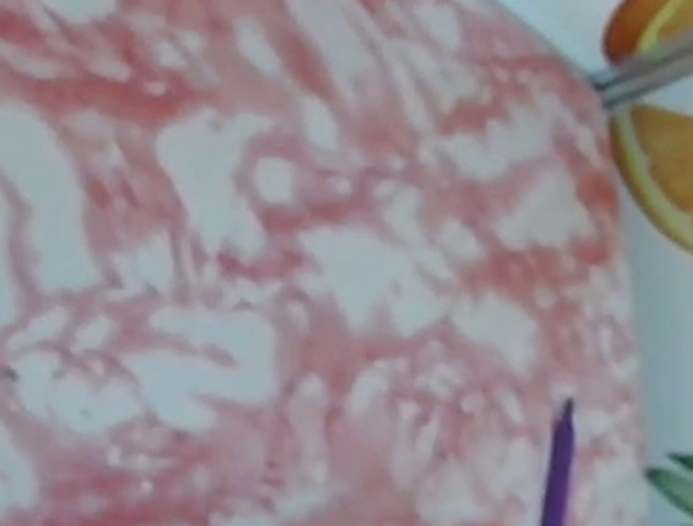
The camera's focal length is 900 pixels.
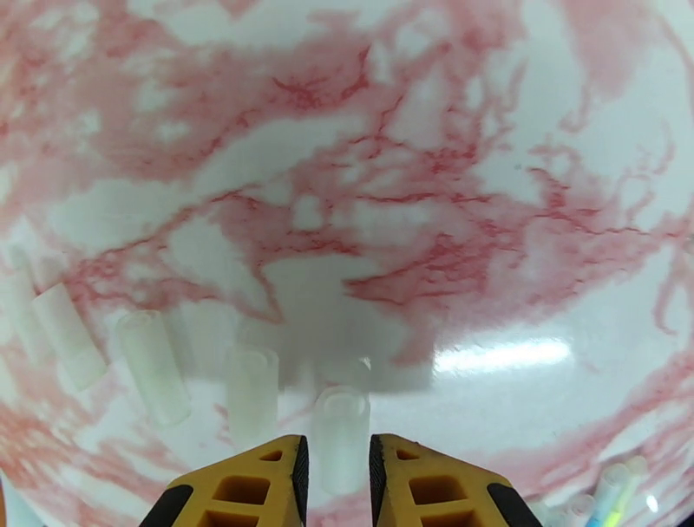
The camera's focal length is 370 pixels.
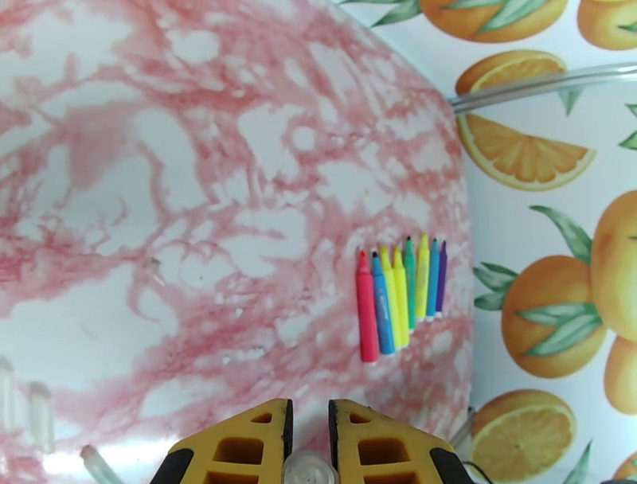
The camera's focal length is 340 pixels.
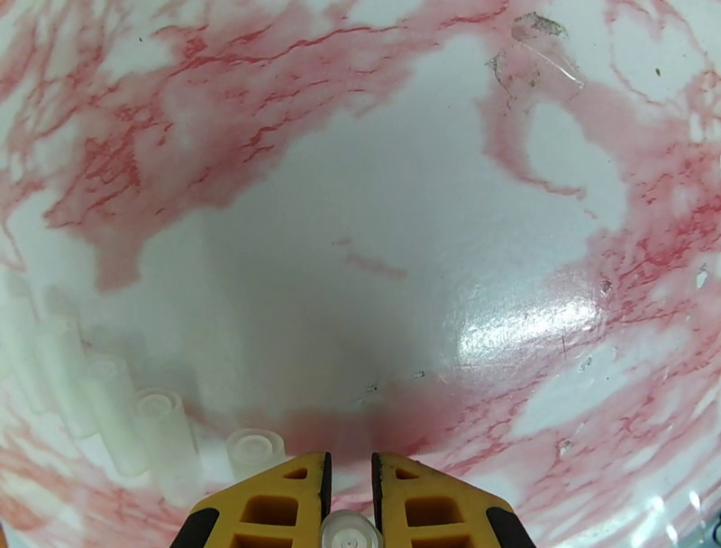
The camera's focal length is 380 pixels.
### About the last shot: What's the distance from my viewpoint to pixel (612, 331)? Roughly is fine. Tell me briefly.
Around 83 mm.

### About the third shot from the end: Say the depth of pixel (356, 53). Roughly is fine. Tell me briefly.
75 mm, roughly.

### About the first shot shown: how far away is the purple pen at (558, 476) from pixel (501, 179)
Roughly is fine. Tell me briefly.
~212 mm

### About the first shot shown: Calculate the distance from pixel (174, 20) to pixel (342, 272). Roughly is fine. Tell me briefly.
Roughly 153 mm.

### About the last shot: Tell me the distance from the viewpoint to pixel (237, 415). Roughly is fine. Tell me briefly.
Pixel (237, 415) sits about 93 mm away.

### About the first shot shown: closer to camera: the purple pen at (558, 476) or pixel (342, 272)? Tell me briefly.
Pixel (342, 272) is the nearer one.

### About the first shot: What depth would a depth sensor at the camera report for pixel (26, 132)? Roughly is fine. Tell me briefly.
About 335 mm.

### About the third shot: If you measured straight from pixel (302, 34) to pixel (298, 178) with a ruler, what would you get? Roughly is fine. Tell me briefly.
I get 176 mm.

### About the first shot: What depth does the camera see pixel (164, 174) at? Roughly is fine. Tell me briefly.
Looks like 388 mm.

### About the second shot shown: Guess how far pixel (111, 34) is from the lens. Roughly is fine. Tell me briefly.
It's roughly 73 mm from the lens.

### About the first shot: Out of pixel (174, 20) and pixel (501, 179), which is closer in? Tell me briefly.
Pixel (174, 20).

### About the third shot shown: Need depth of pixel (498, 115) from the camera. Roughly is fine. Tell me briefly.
I'd estimate 642 mm.

